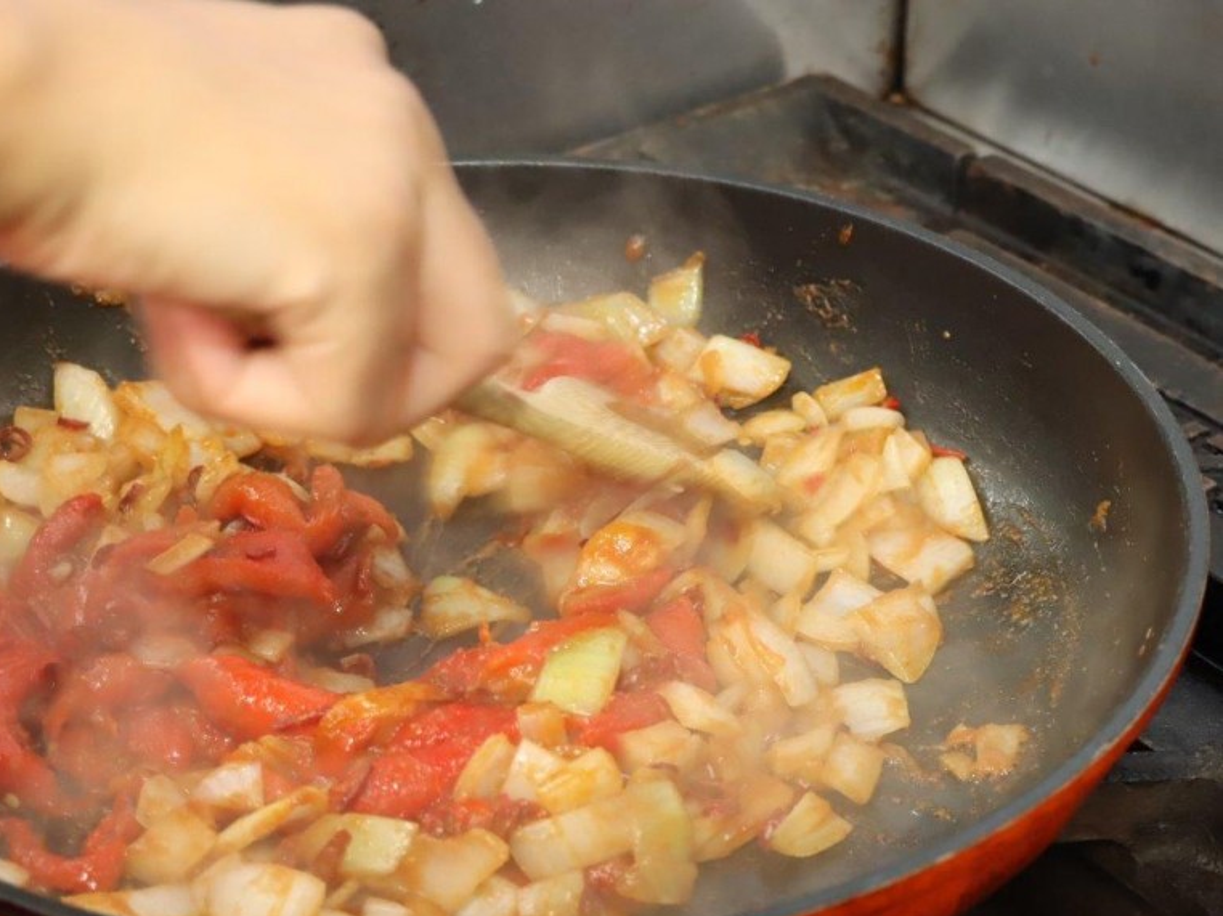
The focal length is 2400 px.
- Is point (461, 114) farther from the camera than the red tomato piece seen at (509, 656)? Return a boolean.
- true
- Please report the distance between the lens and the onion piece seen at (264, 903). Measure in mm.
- 453 millimeters
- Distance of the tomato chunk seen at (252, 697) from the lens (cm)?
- 50.6 centimeters
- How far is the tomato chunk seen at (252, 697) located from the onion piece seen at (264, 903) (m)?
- 0.064 meters
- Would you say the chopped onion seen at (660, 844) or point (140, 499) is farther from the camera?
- point (140, 499)
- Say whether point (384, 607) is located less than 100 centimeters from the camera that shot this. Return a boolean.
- true
